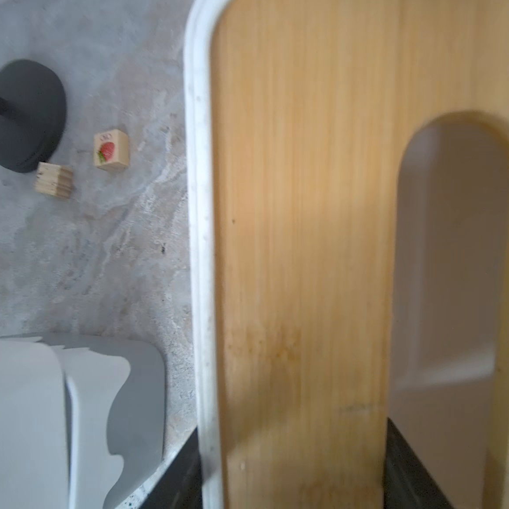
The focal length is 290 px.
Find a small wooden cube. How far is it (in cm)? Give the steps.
Location: (113, 140)
Edges: (94, 150), (128, 150)
Size in pixels = 128 − 94 = 34 px
Physical size ≈ 3.4 cm
Distance = focal length × physical size ÷ size in pixels = 290 × 3.4 ÷ 34 = 29.0 cm
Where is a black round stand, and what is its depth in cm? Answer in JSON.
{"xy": [22, 102], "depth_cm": 32.3}
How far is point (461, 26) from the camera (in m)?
0.065
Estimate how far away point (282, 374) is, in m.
0.076
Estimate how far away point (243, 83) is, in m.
0.067
